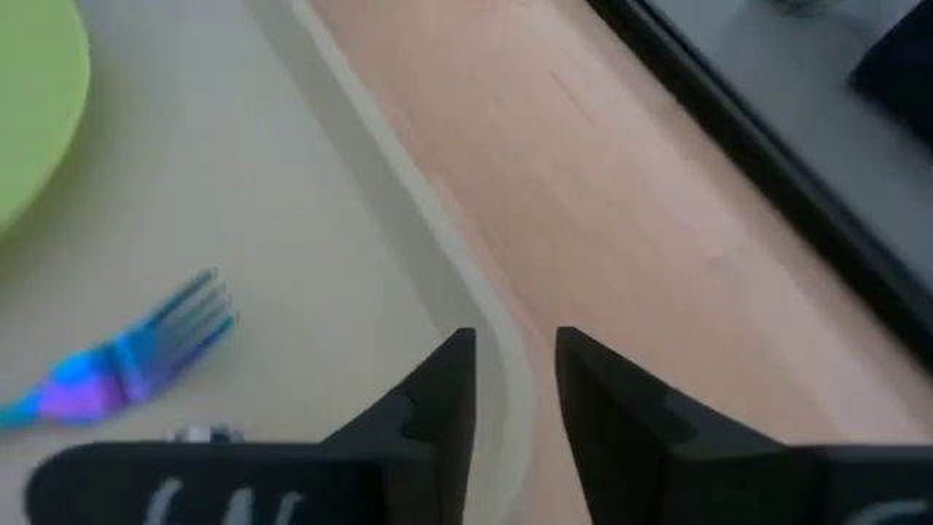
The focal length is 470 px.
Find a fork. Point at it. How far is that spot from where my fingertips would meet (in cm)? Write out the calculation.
Where the fingertips would meet: pixel (514, 344), depth ≈ 10.9 cm
Fork: pixel (124, 358), depth ≈ 13.6 cm
Forward = object depth − fingertip depth = 13.6 − 10.9 = 2.7 cm
Right of the fingertips ≈ -11.2 cm
Down from the fingertips ≈ 0.9 cm
Straight-line distance = √(forward² + right² + down²) = √(2.7² + (-11.2)² + 0.9²) = 11.6 cm
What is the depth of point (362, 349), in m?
0.15
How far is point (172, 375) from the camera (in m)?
0.14
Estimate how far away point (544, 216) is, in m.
0.20
